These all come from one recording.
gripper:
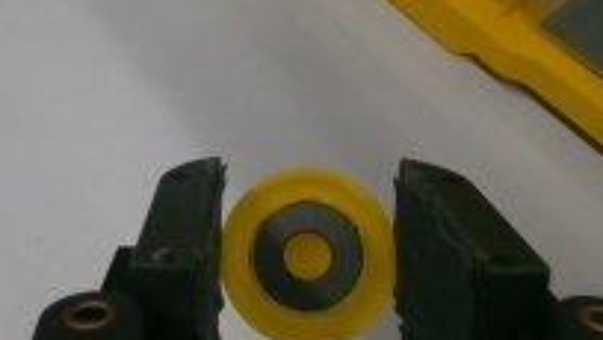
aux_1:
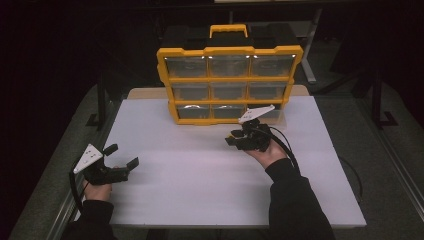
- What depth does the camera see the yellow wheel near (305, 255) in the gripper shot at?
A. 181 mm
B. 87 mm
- B. 87 mm
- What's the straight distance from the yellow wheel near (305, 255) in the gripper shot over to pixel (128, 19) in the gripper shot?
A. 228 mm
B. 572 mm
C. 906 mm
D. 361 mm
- A. 228 mm
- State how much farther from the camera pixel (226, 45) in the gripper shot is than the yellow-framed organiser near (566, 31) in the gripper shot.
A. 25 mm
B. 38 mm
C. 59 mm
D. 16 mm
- B. 38 mm
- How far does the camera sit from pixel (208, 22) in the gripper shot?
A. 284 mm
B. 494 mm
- A. 284 mm
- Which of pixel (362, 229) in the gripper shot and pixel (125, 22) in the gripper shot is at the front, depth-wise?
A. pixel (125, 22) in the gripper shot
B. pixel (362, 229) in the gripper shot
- B. pixel (362, 229) in the gripper shot
